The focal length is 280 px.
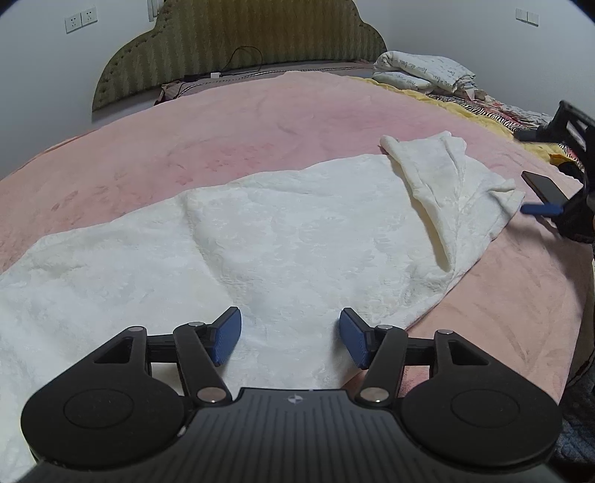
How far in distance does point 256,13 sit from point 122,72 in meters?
0.77

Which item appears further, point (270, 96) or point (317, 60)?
point (317, 60)

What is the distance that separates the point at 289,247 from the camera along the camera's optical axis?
0.20 metres

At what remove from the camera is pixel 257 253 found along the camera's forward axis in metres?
0.19

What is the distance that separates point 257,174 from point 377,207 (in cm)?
11.7

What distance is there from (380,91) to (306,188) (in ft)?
1.83

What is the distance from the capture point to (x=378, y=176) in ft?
0.88

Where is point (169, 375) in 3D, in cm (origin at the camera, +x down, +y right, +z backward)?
(6.7, -6.8, -12.8)

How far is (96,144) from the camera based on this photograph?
434 millimetres

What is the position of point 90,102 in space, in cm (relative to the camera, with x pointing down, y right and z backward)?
(-73.8, -102.3, -95.7)

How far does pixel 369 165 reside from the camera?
0.29m

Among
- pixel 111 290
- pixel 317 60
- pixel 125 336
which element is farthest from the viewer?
pixel 317 60

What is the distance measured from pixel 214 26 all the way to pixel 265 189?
141.7cm

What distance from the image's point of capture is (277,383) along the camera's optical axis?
0.427 feet

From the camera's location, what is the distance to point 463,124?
1.538 ft

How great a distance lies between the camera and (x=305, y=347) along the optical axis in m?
0.14

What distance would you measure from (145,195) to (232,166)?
0.11 metres

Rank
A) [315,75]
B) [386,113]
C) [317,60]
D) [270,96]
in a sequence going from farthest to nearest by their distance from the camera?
[317,60] → [315,75] → [270,96] → [386,113]

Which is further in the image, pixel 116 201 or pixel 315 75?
pixel 315 75

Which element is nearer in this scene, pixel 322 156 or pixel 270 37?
pixel 322 156

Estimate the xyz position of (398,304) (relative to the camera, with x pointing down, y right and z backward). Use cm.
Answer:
(3.4, 6.5, -16.3)

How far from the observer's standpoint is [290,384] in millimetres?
130

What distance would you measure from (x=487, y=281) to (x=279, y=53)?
1.65 m
